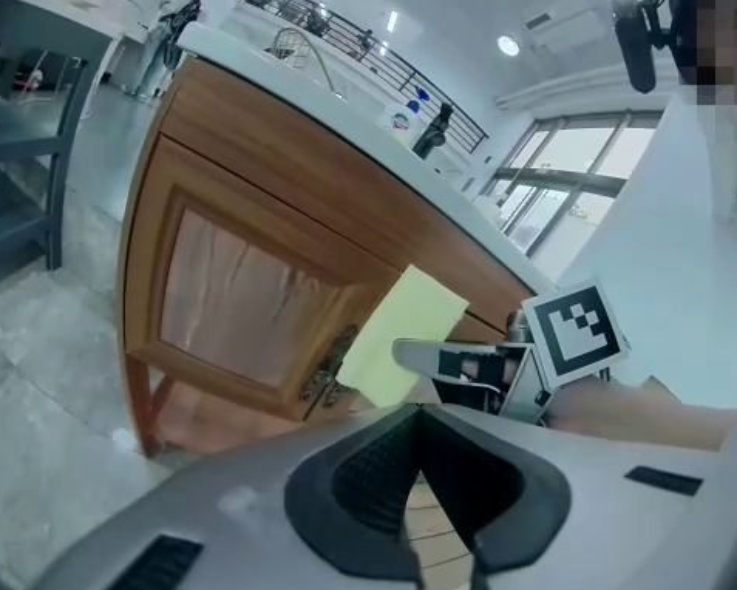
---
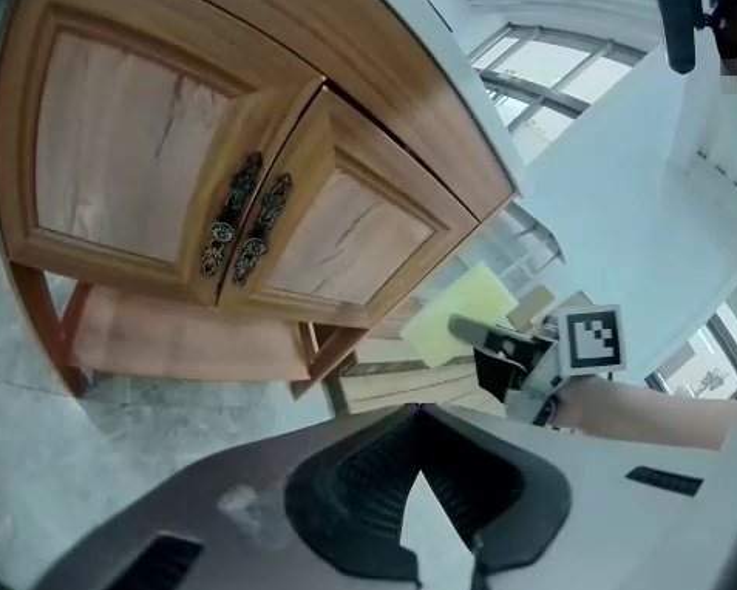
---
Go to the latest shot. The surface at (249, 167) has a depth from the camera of 17.8cm.
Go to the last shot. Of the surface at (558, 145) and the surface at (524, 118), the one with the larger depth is the surface at (524, 118).
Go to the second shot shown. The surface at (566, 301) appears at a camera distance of 163.6cm.
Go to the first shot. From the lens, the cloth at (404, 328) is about 22.5cm away.
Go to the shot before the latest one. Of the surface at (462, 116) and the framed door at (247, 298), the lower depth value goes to the framed door at (247, 298).
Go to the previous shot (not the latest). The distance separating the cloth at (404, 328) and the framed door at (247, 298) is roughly 16.8cm.
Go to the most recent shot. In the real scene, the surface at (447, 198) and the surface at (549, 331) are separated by 19.6cm, point to point.
